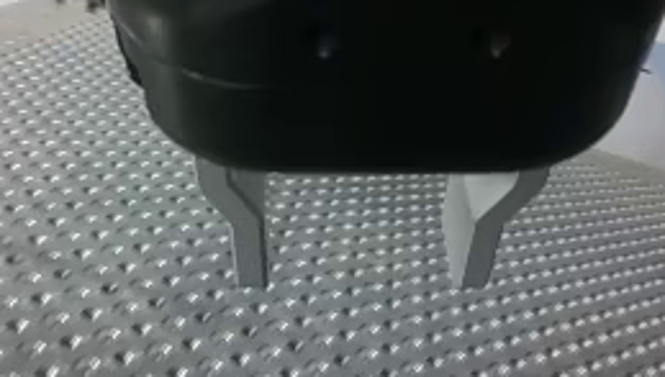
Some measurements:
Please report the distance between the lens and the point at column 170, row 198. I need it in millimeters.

407 millimeters.

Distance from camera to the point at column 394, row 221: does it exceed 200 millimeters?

Yes.

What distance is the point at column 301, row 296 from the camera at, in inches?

13.9 inches.

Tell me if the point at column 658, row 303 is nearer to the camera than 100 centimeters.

Yes.

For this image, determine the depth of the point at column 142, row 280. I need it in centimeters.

32.6 centimeters.

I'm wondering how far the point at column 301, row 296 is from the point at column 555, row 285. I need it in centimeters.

16.9 centimeters.

